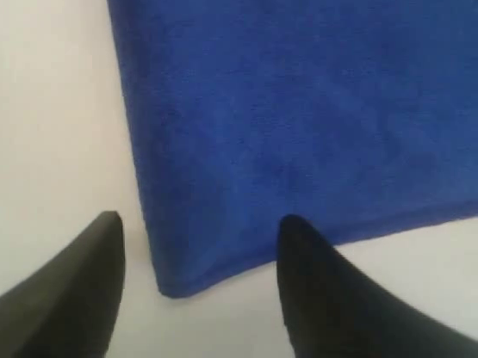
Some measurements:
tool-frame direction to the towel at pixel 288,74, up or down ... Up.
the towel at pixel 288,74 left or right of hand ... Right.
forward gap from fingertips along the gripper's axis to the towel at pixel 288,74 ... 48 millimetres.
